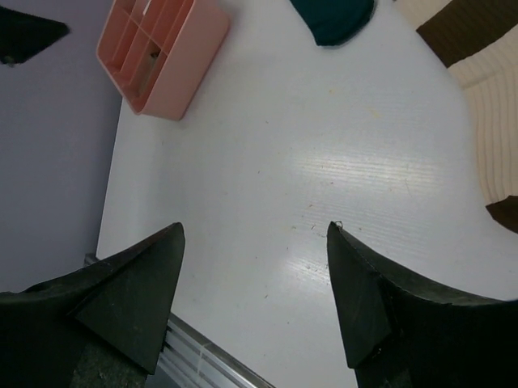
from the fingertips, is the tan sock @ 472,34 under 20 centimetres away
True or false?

False.

